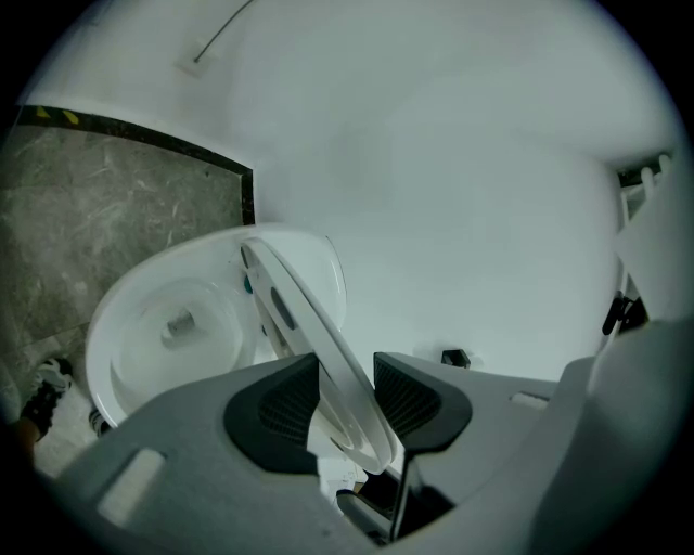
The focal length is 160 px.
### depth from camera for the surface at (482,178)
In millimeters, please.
524 mm

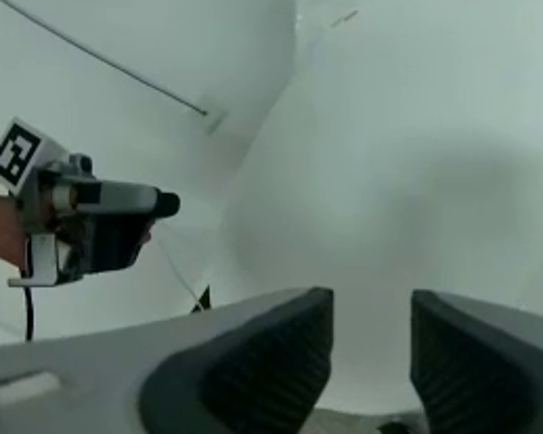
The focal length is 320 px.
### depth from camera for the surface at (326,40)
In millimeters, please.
381 mm

